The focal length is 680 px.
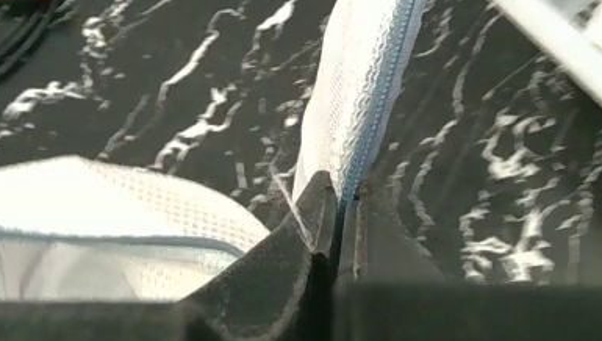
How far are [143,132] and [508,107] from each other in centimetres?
23.6

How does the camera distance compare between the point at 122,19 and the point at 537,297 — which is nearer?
the point at 537,297

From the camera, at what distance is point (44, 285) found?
30.3 centimetres

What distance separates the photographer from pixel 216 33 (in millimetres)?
474

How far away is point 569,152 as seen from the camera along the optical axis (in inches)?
14.08

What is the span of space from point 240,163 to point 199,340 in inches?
15.13

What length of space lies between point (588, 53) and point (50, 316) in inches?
10.48

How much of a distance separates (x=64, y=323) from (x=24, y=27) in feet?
1.78

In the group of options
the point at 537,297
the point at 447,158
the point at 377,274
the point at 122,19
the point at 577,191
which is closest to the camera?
the point at 537,297

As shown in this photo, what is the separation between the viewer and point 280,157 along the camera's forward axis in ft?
1.36

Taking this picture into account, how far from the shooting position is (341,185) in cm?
12.8

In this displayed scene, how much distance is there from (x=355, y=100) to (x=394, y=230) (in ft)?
0.11

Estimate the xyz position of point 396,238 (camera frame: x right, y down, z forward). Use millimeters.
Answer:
(14, 10, 101)

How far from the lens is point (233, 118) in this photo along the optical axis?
439 millimetres

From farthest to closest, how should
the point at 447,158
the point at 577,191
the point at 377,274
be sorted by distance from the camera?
the point at 447,158
the point at 577,191
the point at 377,274

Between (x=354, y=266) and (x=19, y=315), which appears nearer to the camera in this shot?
(x=19, y=315)

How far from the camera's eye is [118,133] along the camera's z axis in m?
0.46

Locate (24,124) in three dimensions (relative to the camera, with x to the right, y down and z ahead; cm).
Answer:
(-19.0, -3.3, 49.4)

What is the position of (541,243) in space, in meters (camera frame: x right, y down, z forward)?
(0.125, 0.038, 0.343)

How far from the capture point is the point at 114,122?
1.539 feet

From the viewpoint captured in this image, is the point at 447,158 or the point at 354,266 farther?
the point at 447,158

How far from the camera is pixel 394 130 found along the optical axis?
0.40 meters

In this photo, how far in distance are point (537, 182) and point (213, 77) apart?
8.76 inches
